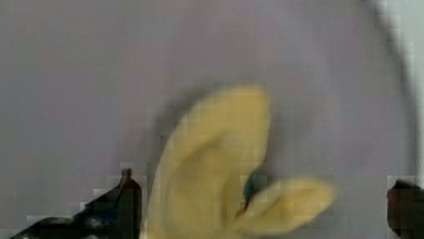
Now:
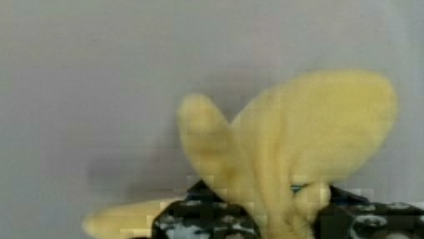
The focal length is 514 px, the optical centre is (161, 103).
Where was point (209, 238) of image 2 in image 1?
on the gripper
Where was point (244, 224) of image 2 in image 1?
on the gripper
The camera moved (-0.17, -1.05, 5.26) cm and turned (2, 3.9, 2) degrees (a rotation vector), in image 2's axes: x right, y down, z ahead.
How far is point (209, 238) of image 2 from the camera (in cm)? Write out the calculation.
In image 1: it moves with the camera, so can't triangulate
Depth by eye ~ 11.4 cm
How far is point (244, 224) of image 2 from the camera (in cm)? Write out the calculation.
In image 1: it moves with the camera, so can't triangulate
Depth by eye ~ 12.5 cm
